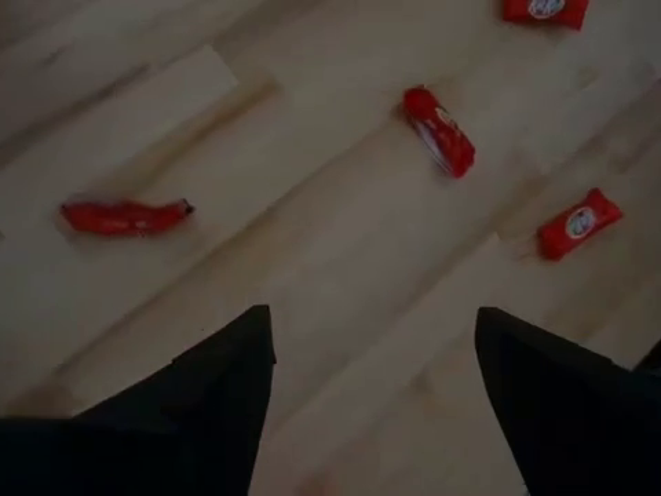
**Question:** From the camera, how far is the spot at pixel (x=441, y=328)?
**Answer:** Approx. 15.0 inches

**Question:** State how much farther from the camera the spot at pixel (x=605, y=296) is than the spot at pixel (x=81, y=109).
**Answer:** Approx. 3.7 inches

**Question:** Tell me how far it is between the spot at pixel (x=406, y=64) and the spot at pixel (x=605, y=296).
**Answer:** Approx. 11.5 inches

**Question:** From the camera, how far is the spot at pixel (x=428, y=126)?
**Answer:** Approx. 15.1 inches

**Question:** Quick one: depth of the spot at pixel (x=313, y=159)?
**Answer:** Approx. 14.5 inches

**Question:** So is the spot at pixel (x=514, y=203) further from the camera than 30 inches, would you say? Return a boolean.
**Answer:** False

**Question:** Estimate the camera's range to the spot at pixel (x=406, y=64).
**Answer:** Approx. 15.7 inches

